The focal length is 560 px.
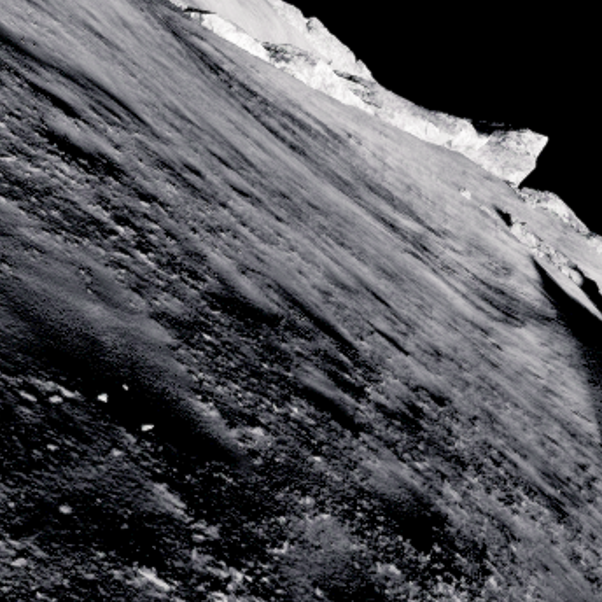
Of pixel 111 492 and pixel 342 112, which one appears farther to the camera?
pixel 342 112

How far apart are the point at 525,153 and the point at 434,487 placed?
172 feet

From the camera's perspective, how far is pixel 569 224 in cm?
4828

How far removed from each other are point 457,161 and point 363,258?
33.8 metres

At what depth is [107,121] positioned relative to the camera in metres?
6.18

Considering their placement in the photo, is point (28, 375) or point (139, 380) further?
point (139, 380)

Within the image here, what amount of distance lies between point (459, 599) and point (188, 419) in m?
2.12

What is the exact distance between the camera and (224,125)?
1212 cm

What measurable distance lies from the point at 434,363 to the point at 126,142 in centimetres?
633

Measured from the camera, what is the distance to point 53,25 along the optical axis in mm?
7455

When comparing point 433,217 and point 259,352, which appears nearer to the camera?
point 259,352

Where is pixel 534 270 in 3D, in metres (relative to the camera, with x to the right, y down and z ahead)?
(12.64, -2.00, 33.49)

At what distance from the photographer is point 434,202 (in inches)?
1218

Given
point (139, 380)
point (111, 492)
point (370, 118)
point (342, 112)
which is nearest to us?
point (111, 492)

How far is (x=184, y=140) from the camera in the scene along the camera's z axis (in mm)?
8403

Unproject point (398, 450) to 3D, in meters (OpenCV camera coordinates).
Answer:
(0.80, 1.27, 5.33)

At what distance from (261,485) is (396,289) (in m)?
9.68

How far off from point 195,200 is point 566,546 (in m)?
5.91

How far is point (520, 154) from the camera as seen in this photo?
51.9 metres

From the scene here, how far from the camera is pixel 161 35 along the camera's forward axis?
46.2 feet

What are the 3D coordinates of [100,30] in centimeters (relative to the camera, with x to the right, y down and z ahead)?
(-375, -508, 953)

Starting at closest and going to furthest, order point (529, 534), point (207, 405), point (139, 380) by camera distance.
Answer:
point (139, 380) < point (207, 405) < point (529, 534)

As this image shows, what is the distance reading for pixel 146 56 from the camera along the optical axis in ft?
35.9
